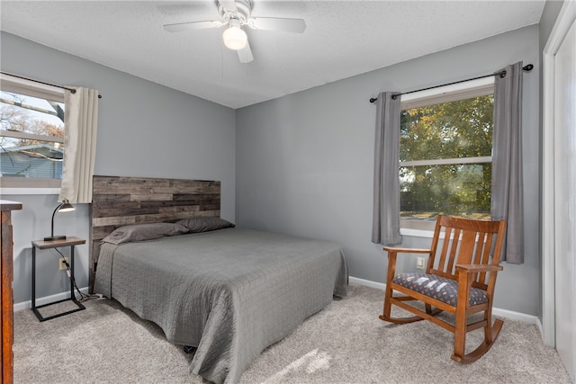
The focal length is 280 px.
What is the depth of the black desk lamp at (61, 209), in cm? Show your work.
Edge pixels: (66, 199), (52, 241)
Actual size ≈ 39.6 cm
Size in pixels = √((66 − 52)² + (241 − 199)²) = 44 px
Depth = focal length × actual size ÷ size in pixels = 280 × 39.6 ÷ 44 = 252.0 cm
